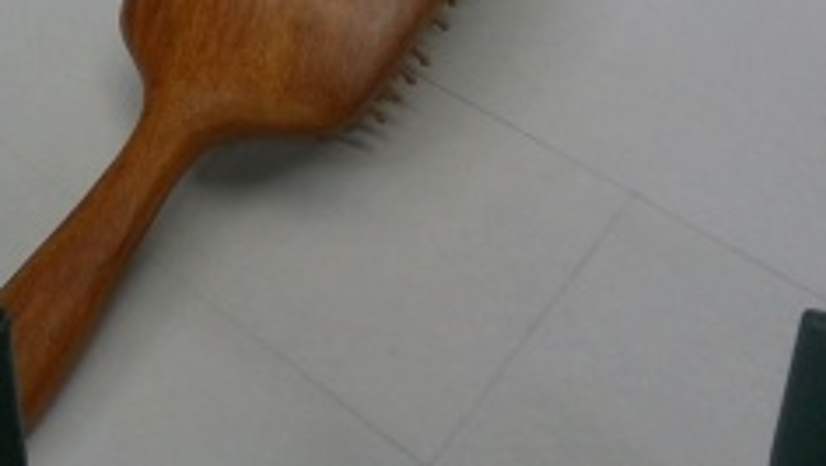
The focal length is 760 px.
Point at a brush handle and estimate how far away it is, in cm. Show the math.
Location: (54, 296)
Opposite edges: (48, 239), (116, 282)
Apparent span = sqrt((116 - 48)^2 + (282 - 239)^2) = 80 px
Real span: about 2.1 cm
Depth = focal length * real span / apparent span = 760 * 2.1 / 80 = 19.9 cm
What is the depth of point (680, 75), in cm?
21.8
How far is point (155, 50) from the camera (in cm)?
19.8
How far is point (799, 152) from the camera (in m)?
0.204
